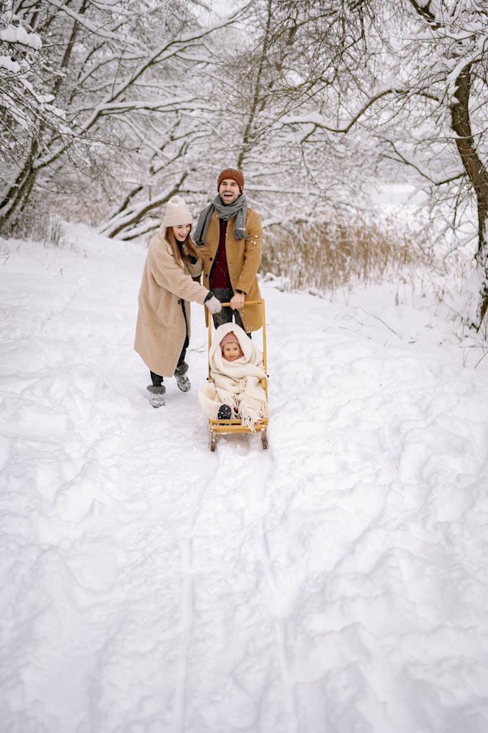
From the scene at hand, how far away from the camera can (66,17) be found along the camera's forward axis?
9.21 m

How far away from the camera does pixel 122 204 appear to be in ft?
51.7

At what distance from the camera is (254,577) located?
245 centimetres

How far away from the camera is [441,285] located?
791cm

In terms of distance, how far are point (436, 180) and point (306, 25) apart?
2.53 m

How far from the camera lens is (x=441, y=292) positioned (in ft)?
24.4

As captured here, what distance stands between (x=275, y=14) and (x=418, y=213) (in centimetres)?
337

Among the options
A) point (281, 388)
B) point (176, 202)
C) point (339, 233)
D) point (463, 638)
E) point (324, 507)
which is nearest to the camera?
point (463, 638)

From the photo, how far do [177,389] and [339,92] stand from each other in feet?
13.3

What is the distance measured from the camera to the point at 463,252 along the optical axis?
31.1 ft

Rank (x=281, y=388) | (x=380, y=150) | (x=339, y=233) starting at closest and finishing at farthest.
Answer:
(x=281, y=388)
(x=380, y=150)
(x=339, y=233)

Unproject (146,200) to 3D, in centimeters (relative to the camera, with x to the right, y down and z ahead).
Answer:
(-345, -584, 1602)

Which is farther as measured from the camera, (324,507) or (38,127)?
(38,127)

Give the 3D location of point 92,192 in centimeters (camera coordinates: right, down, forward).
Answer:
(-501, -576, 1509)

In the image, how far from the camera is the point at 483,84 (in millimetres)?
5328

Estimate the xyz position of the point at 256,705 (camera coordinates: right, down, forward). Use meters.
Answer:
(0.05, 1.35, 1.81)

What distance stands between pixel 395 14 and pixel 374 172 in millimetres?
2966

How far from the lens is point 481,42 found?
396 centimetres

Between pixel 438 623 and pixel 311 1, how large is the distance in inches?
244

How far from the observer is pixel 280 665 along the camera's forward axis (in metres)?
1.95

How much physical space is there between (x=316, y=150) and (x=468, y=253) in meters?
3.93

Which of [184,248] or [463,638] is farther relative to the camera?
[184,248]

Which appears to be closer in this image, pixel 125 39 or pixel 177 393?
pixel 177 393
